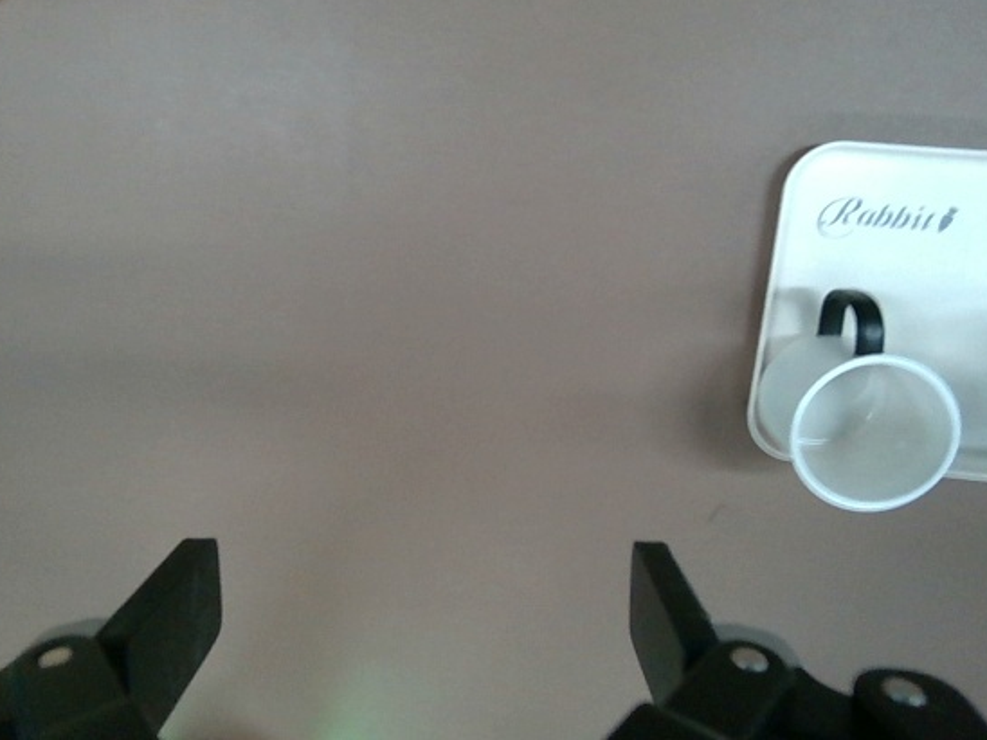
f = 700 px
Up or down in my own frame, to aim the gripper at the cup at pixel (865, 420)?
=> Shift down.
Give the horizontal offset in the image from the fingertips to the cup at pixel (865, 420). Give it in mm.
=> Around 290 mm right.
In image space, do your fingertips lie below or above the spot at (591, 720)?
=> The fingertips appear above the spot at (591, 720) in the picture.
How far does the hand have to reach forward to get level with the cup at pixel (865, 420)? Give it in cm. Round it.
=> 32 cm or so.
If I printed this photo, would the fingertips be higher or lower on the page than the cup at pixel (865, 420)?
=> In the photo, the fingertips appear lower than the cup at pixel (865, 420).
